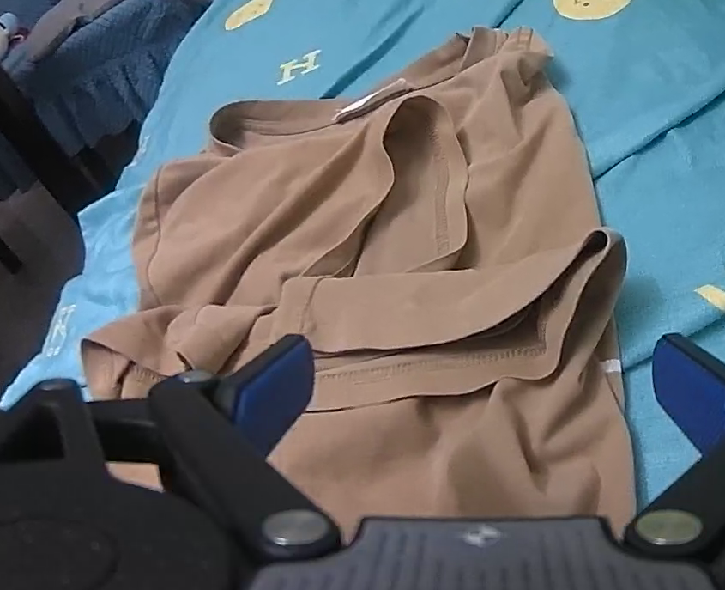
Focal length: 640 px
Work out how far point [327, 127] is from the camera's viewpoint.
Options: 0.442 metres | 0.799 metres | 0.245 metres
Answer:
0.442 metres
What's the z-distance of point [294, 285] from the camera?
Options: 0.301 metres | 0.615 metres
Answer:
0.301 metres
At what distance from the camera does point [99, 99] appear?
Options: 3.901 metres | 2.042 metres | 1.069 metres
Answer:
1.069 metres
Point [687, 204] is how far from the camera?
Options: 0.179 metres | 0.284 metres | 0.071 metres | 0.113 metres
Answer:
0.284 metres
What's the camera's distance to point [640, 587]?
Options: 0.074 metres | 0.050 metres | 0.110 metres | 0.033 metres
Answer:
0.050 metres
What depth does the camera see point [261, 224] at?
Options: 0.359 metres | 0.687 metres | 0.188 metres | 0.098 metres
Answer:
0.359 metres
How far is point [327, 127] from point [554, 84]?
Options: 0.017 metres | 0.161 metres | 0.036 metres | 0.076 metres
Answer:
0.161 metres
